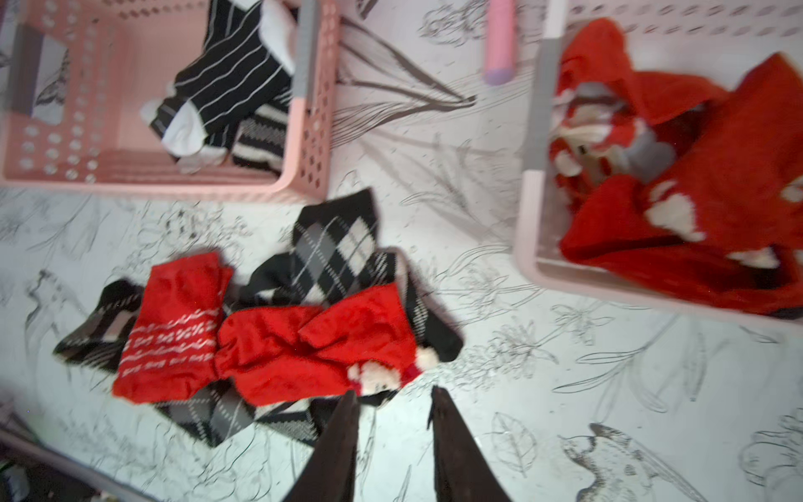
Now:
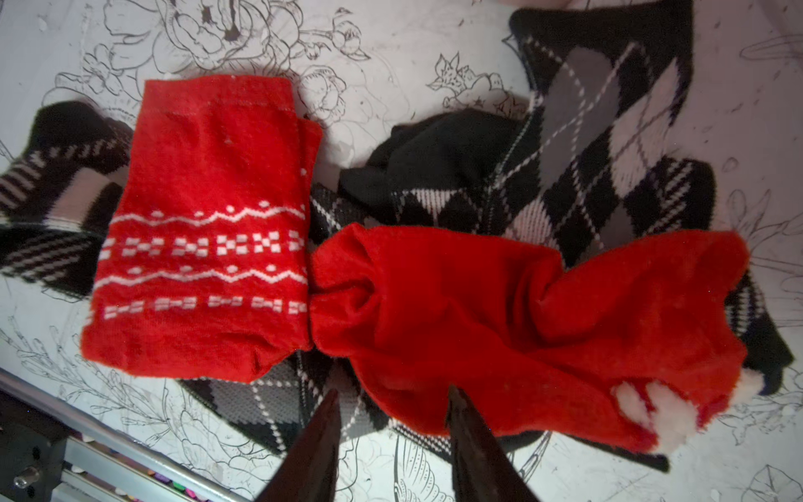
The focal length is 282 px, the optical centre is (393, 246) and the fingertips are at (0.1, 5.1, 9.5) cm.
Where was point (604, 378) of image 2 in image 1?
[344, 363]
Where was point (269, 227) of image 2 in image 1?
[199, 322]
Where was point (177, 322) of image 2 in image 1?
[154, 373]
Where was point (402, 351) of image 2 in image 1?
[250, 366]
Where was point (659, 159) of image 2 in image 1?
[370, 256]
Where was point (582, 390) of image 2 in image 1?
[327, 369]
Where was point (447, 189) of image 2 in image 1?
[272, 288]
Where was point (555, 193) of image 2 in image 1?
[322, 280]
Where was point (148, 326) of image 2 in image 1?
[141, 376]
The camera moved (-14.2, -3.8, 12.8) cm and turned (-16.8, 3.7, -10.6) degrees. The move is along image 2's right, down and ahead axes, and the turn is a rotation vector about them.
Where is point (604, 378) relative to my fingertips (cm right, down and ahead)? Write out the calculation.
In image 1: (344, 363)
Lens distortion: small
Corrected for the turn = (344, 363) rotated by (16.8, -3.7, 10.6) degrees = (317, 264)
Disparity in x = 317 − 604 = -287 px
Pixels from centre = 317 − 393 = -76 px
Depth = (focal length × move right − pixels from centre × move ahead) ÷ disparity = (282 × (-14.2) − (-76) × 12.8) ÷ (-287) = (-4004.4 − (-972.8)) ÷ (-287) = -3031.6 ÷ (-287) = 10.6 cm
Right of the camera ≈ 7.9 cm
Down from the camera ≈ 4.7 cm
Offset = (right, down, depth) − fingertips = (7.9, 4.7, 10.6) − (0.1, 5.1, 9.5) = (7.8, -0.4, 1.1) cm
Between the fingers? no
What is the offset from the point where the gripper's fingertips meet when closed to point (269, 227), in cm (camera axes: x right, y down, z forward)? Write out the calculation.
In image 1: (199, 322)
Lens distortion: small
Corrected for the turn = (199, 322) rotated by (16.8, -3.7, 10.6) degrees = (171, 200)
Disparity in x = 171 − 269 = -98 px
Pixels from centre = 171 − 393 = -222 px
Depth = (focal length × move right − pixels from centre × move ahead) ÷ disparity = (282 × (-14.2) − (-222) × 12.8) ÷ (-98) = (-4004.4 − (-2841.6)) ÷ (-98) = -1162.8 ÷ (-98) = 11.9 cm
Right of the camera = (x − centre x) × depth ÷ focal length = (269 − 393) × 11.9 ÷ 282 = -5.2 cm
Down from the camera = (y − centre y) × depth ÷ focal length = (227 − 246) × 11.9 ÷ 282 = -0.8 cm
Offset = (right, down, depth) − fingertips = (-5.2, -0.8, 11.9) − (0.1, 5.1, 9.5) = (-5.3, -5.9, 2.4) cm
Between the fingers? no
